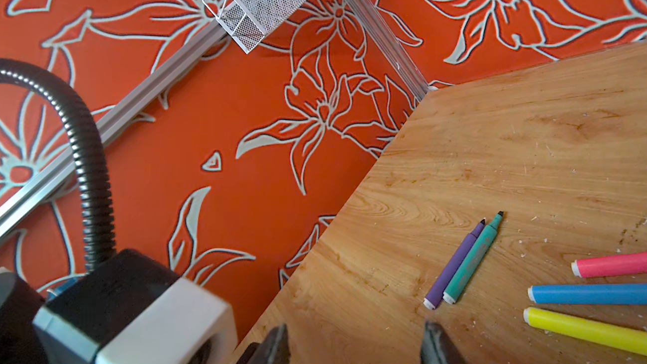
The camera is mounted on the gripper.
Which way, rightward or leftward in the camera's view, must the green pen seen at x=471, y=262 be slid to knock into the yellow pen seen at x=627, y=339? rightward
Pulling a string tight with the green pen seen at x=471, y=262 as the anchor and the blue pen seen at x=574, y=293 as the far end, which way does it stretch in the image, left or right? right
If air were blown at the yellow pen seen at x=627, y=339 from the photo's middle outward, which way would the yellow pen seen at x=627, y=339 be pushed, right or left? right
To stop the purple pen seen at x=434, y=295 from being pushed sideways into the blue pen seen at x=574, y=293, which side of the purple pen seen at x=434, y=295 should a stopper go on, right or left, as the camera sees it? right
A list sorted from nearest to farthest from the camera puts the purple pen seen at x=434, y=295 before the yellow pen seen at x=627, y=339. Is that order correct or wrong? wrong
